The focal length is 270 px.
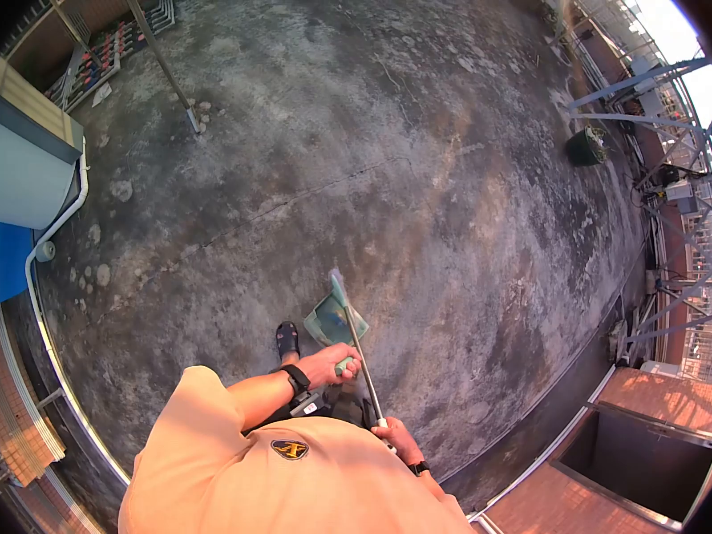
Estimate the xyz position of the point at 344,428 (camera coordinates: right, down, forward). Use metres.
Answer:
(-0.017, 0.240, 0.355)

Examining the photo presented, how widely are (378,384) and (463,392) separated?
0.533 metres

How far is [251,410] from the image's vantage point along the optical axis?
14.43 inches

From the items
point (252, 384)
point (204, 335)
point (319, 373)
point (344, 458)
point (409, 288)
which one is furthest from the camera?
point (409, 288)

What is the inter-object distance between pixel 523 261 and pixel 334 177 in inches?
48.60

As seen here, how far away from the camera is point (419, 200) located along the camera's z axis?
134.3cm

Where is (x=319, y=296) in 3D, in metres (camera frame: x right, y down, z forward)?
(-0.167, 0.136, 1.252)

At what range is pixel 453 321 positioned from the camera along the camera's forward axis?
4.490 feet

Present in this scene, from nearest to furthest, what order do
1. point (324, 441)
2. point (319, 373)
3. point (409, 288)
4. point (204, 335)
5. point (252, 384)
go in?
point (324, 441), point (252, 384), point (319, 373), point (204, 335), point (409, 288)

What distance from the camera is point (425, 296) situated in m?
1.348

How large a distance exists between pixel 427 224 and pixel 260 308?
915mm

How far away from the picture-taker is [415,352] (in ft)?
4.332

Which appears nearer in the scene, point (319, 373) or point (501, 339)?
point (319, 373)

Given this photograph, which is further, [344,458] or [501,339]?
[501,339]

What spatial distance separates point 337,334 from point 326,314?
0.105 metres

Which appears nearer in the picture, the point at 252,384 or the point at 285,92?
the point at 252,384

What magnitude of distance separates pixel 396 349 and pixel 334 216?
0.712m

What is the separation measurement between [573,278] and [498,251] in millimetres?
782

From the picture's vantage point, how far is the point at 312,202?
1.256m

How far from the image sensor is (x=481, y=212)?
143.5 cm

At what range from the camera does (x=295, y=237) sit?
1.233m

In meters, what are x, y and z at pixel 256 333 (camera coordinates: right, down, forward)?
(-0.457, 0.304, 1.167)

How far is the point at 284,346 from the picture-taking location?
3.814 feet
